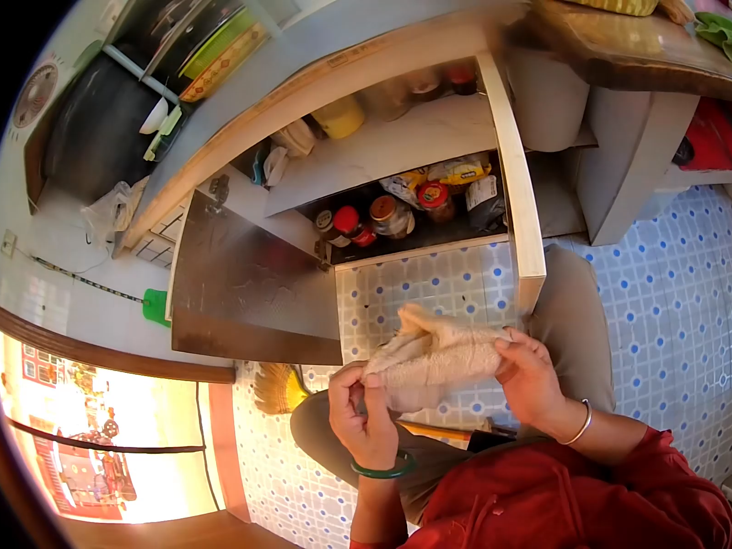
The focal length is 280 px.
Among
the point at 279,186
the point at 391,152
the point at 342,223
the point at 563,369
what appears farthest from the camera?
the point at 342,223

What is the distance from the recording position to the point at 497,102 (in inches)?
8.32

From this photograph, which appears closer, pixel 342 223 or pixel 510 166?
pixel 510 166

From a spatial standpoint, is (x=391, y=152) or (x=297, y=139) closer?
(x=391, y=152)

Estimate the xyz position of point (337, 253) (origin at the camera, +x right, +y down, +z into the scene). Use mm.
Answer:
(-105, -74, 1019)

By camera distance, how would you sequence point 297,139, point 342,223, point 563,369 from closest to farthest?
point 563,369
point 297,139
point 342,223

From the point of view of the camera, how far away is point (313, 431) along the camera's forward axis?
41.9 centimetres

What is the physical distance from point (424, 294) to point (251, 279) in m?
0.528

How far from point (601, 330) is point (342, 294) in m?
0.873

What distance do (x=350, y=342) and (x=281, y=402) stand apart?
16.00 inches

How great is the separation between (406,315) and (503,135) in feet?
0.823

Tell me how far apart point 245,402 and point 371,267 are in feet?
2.871

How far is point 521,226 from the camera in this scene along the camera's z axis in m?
0.174

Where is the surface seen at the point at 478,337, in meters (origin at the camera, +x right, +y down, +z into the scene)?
(0.118, 0.068, 0.276)

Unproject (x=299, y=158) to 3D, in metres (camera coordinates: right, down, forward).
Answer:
(-0.206, -0.338, 0.763)

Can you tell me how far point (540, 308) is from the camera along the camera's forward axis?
29.4 centimetres

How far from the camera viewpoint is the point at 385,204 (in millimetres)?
792

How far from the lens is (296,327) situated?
0.724m

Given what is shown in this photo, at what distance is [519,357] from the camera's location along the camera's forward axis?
23.8cm

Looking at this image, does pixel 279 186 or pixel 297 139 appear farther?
pixel 279 186

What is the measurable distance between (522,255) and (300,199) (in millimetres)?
605

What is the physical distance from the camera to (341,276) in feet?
3.543

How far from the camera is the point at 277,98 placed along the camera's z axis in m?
0.290
